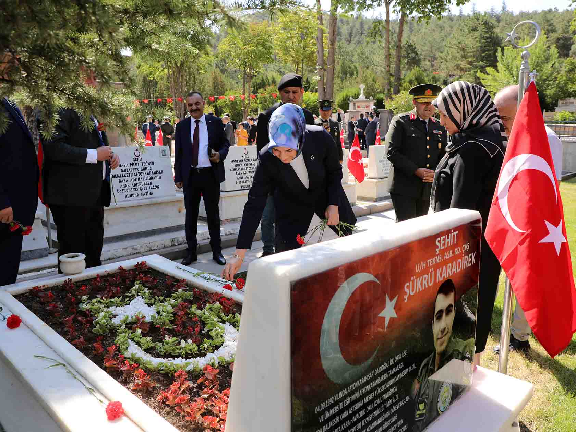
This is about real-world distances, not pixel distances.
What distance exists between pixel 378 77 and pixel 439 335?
226 feet

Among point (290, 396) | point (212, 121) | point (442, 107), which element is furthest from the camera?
point (212, 121)

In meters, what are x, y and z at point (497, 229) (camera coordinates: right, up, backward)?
(1.04, -0.07, -2.48)

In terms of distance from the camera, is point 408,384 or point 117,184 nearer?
point 408,384

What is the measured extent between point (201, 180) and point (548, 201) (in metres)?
4.11

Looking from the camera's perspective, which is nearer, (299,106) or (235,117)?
(299,106)

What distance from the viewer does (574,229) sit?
7775 millimetres

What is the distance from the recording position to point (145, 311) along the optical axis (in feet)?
10.7

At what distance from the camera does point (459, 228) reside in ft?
7.30

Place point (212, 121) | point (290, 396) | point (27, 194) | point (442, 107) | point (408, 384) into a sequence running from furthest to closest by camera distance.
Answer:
point (212, 121) → point (27, 194) → point (442, 107) → point (408, 384) → point (290, 396)

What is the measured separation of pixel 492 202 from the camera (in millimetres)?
2583

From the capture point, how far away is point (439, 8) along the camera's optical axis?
2113 cm

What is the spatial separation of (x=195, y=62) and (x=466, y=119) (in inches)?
63.6

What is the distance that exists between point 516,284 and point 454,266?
0.36 metres

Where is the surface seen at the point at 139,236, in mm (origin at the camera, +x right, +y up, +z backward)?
(-2045, -281, -6779)

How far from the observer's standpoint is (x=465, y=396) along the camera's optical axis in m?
2.34

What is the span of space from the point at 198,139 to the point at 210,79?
1897 inches

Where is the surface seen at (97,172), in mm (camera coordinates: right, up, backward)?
(-1596, 363, -4122)

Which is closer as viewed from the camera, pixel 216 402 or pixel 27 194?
pixel 216 402

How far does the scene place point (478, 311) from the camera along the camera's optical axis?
9.75 ft

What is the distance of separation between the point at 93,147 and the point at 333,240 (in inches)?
119

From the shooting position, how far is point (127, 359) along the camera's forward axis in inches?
102

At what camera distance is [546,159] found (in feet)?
8.16
